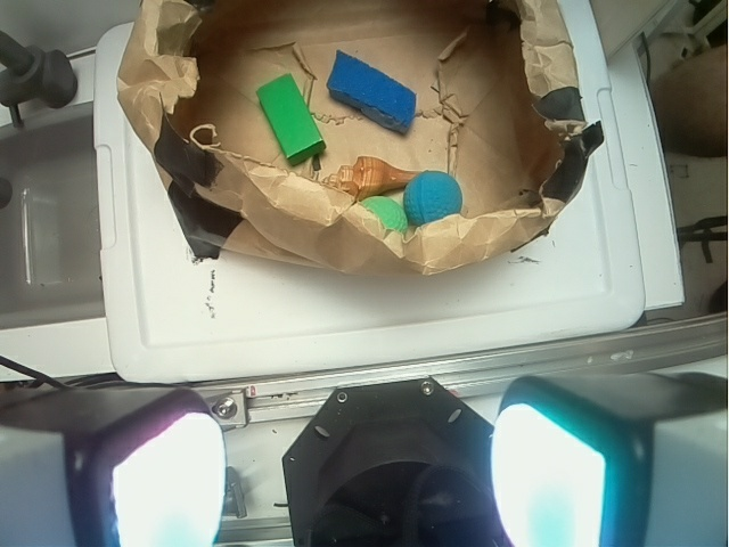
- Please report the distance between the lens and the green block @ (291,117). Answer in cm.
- 26.5 cm, roughly.
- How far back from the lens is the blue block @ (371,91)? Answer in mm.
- The blue block @ (371,91) sits about 269 mm away.
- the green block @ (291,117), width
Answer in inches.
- About 1.1 in across.
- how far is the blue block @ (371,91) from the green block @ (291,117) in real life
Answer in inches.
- About 2.4 in.
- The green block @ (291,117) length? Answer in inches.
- 2.5 in end to end.
